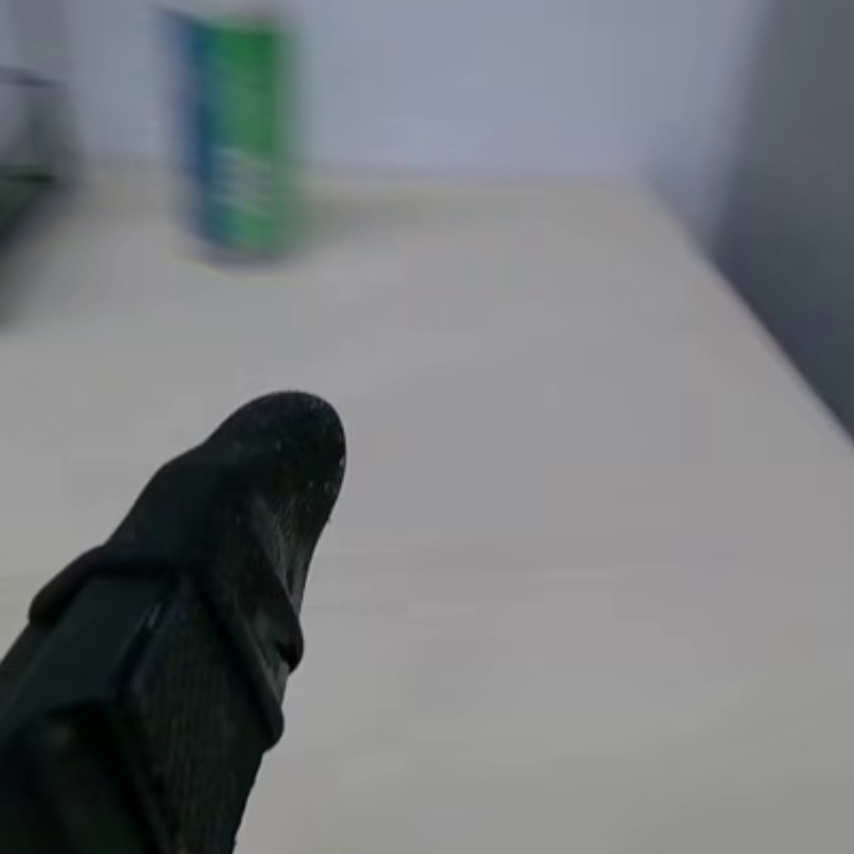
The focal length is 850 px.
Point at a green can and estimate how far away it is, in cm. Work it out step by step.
Location: (235, 127)
Edge pixels: (183, 132), (295, 115)
Size in pixels = √((295 - 183)² + (132 - 115)²) = 113 px
Real size ≈ 5.8 cm
Distance from the camera = focal length × real size / size in pixels = 850 × 5.8 / 113 = 43.6 cm
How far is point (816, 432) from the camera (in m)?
0.41
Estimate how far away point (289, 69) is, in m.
0.43
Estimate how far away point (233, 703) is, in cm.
7.2
